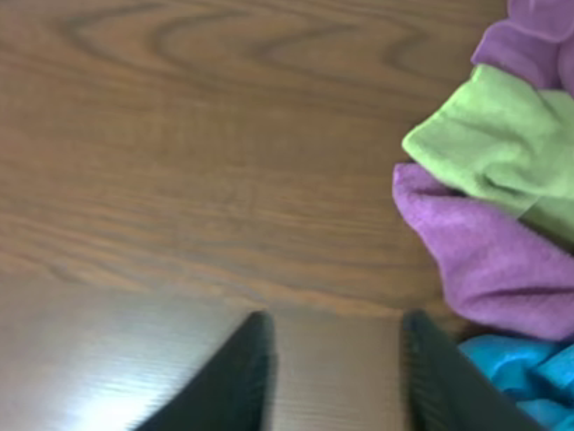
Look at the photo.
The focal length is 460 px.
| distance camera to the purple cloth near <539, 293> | 37.7 centimeters. |
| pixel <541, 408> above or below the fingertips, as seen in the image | Below. |
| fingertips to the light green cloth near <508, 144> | 36.0 centimeters. |
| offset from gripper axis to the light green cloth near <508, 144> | 15.8 centimeters right and 7.3 centimeters down. |
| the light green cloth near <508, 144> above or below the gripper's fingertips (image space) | Above. |
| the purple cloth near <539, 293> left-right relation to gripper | Right. |
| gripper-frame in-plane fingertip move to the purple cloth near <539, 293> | 17.1 centimeters right and 17.3 centimeters down. |
